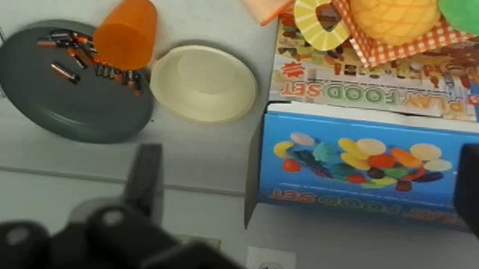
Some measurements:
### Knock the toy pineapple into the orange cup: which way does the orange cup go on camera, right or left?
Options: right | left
left

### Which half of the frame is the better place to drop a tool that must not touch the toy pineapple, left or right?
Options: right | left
left

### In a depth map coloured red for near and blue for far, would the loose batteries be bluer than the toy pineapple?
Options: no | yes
yes

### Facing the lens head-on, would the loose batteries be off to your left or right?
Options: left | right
right

